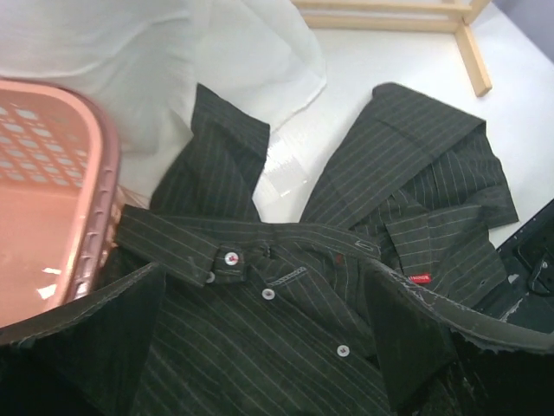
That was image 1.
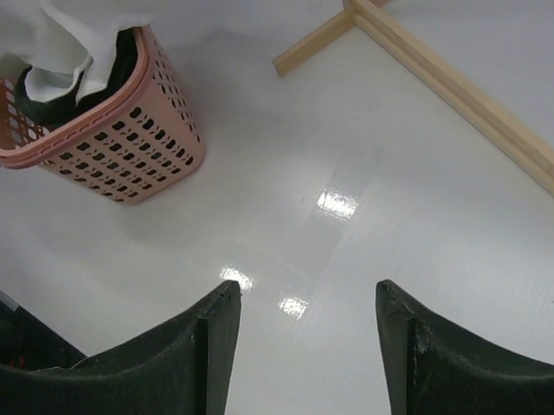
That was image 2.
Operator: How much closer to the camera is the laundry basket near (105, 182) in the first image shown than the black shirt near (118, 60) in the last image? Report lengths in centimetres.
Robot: 17.5 centimetres.
